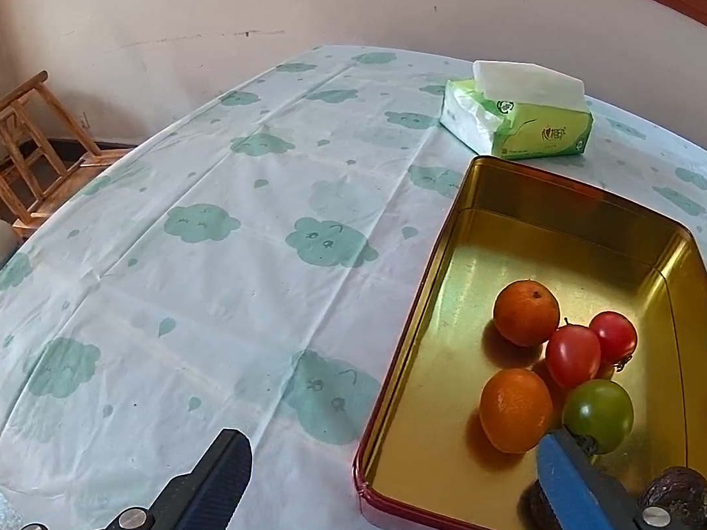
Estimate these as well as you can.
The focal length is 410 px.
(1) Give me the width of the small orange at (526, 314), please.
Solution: Just about 36 millimeters.
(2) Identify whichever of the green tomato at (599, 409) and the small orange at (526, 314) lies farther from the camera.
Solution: The small orange is further.
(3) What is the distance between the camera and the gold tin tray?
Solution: Somewhere near 176 millimeters.
